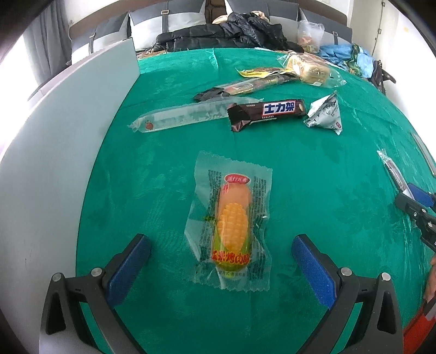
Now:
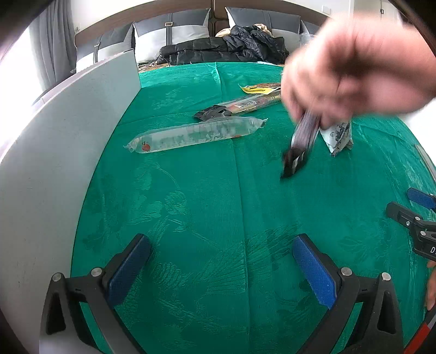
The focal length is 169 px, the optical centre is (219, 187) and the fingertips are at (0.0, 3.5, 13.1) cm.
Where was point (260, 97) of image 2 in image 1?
[256, 80]
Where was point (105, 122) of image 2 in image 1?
[106, 108]
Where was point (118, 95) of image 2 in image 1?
[118, 82]
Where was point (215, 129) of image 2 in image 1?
[214, 108]
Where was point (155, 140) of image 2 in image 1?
[157, 120]
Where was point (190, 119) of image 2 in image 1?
[190, 101]
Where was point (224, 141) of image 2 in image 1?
[223, 120]
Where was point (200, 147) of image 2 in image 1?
[200, 125]
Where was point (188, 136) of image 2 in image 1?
[189, 115]
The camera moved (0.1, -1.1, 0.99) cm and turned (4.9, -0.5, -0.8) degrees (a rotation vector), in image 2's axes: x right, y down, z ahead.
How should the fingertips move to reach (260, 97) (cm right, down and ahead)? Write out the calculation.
Match in image 1: (256, 80)
Lens distortion: too large to triangulate
Depth by eye ≈ 21.6 cm
Right of the camera ≈ 5.9 cm
Down from the camera ≈ -13.1 cm
From the fingertips = (right, down, depth) - fingertips = (5.9, -13.1, 21.6) - (0.0, 3.5, 13.1) = (5.9, -16.6, 8.5) cm
If I closed now, would that point be between the fingertips? no
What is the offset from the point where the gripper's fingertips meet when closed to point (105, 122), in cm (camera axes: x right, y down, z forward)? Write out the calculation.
Match in image 1: (106, 108)
Lens distortion: too large to triangulate
Depth by eye ≈ 18.0 cm
Right of the camera ≈ -15.7 cm
Down from the camera ≈ -9.0 cm
From the fingertips = (right, down, depth) - fingertips = (-15.7, -9.0, 18.0) - (0.0, 3.5, 13.1) = (-15.7, -12.5, 4.9) cm
If I closed now, would that point be between the fingertips? no
